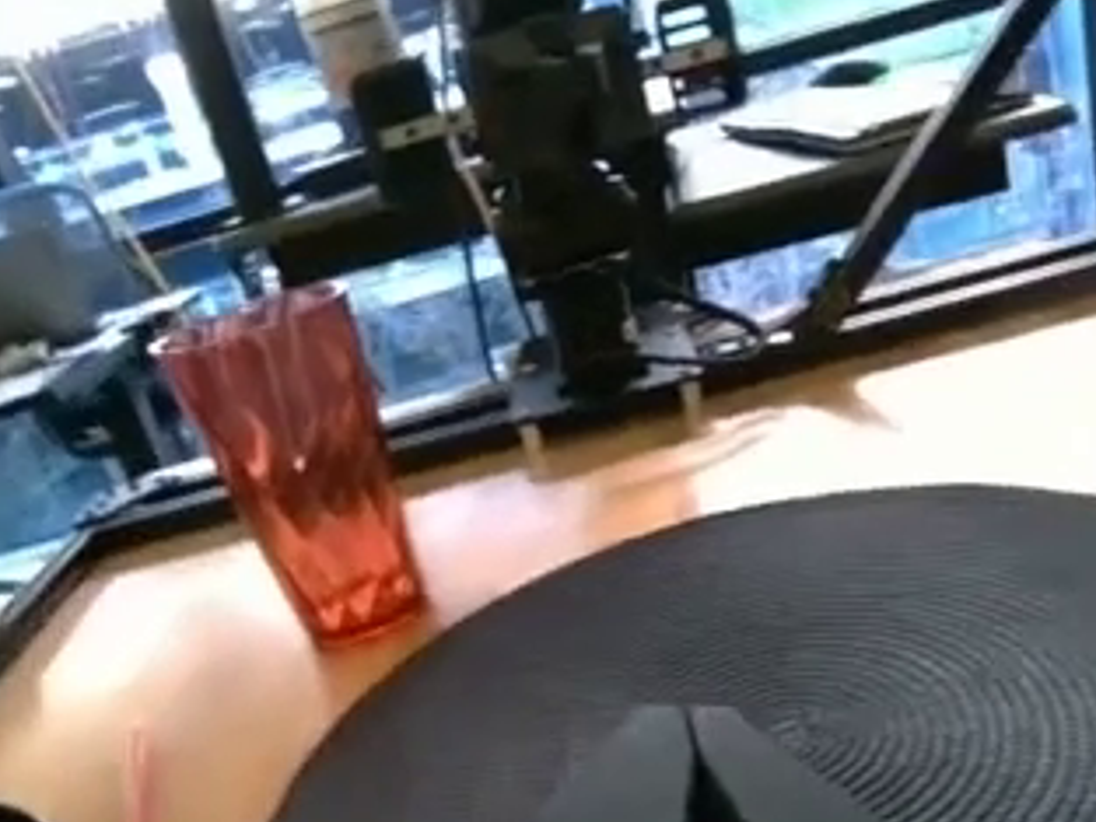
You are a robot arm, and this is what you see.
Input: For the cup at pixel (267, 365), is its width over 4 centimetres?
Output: yes
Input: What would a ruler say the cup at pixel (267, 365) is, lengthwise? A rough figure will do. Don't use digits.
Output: sixteen centimetres
